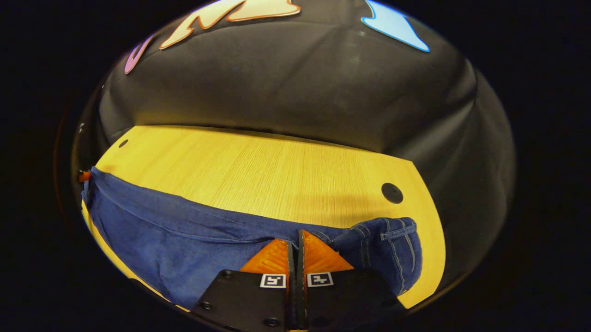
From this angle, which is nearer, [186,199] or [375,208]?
[186,199]

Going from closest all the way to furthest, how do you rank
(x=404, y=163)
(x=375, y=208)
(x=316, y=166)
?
(x=375, y=208) < (x=316, y=166) < (x=404, y=163)

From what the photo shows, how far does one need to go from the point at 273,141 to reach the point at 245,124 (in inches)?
3.05

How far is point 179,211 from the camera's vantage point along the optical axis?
0.15 metres

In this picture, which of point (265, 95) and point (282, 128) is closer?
point (265, 95)

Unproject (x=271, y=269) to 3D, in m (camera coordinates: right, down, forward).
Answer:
(-0.017, 0.077, 0.078)

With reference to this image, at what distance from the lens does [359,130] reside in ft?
0.92

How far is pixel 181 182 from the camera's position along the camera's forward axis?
0.19 metres

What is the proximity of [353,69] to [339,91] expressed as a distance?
5.7cm

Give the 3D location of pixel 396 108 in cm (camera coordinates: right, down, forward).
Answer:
(20.4, -14.1, 22.4)

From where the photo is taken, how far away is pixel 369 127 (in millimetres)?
271

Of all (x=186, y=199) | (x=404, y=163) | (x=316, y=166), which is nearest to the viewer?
(x=186, y=199)

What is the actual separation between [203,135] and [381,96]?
385 mm

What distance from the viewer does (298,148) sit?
292 mm

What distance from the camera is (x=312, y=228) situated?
0.547 ft

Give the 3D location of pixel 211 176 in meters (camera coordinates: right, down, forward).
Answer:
(-0.135, 0.013, 0.206)

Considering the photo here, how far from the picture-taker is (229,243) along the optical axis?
0.13 meters

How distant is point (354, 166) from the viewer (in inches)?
10.89

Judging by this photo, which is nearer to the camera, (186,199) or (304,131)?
(186,199)

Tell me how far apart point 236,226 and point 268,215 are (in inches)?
1.73

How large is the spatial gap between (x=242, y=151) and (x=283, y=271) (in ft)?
0.77

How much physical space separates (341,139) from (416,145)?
8.52 inches

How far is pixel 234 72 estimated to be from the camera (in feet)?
0.64
